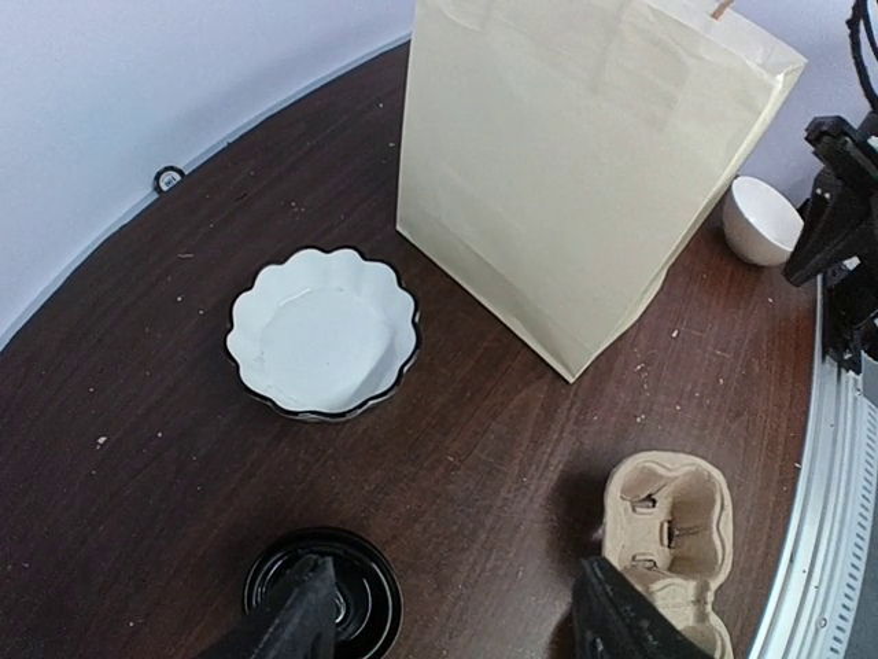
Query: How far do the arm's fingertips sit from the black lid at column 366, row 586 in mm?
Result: about 177 mm
